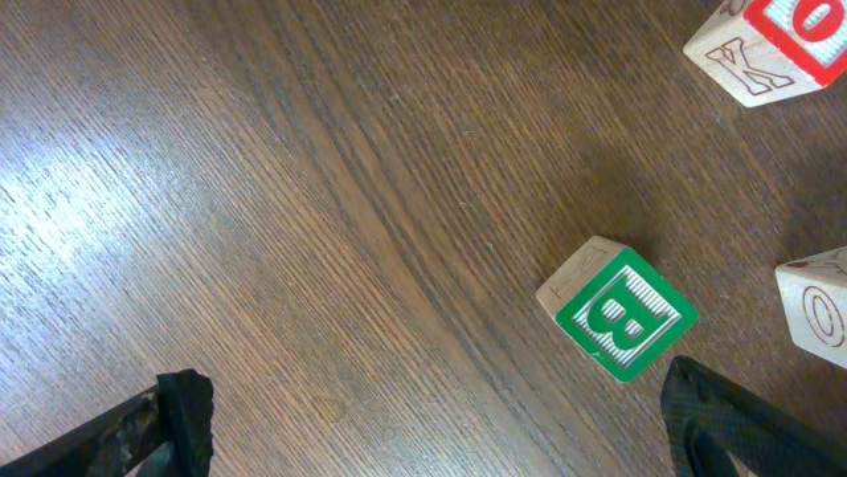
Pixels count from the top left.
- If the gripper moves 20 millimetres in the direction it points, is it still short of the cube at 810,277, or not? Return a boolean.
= True
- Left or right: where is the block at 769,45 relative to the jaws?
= right
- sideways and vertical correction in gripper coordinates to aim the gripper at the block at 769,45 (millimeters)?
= right: 94, up: 69
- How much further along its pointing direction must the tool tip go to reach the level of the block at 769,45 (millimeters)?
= 56
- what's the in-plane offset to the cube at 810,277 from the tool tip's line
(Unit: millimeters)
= right: 121, up: 3
